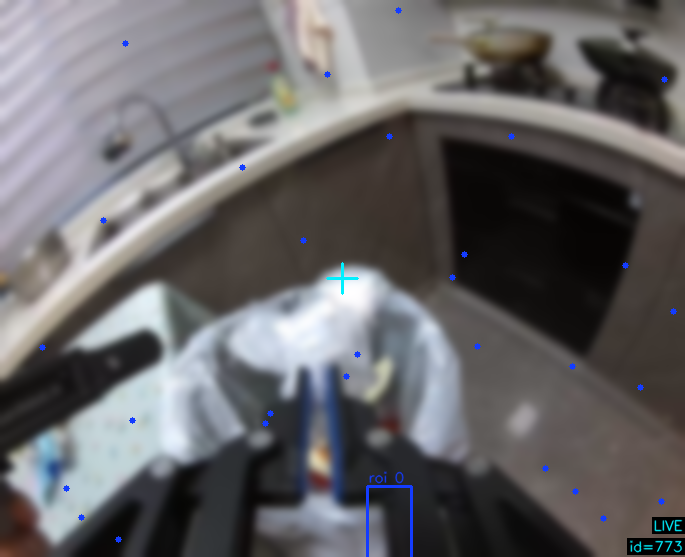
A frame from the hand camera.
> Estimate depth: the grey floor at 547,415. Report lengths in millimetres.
774 millimetres
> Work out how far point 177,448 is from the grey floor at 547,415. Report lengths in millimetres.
1013 millimetres
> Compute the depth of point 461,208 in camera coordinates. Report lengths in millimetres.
948 millimetres
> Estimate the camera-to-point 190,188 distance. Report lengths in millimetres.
639 millimetres
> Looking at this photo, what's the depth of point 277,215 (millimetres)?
739 millimetres
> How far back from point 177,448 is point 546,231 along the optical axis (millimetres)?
512 millimetres
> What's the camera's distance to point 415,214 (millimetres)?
1039 millimetres
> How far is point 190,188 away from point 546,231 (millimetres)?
900 millimetres
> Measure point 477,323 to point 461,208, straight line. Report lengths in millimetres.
446 millimetres
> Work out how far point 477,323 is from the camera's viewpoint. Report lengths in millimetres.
1117 millimetres
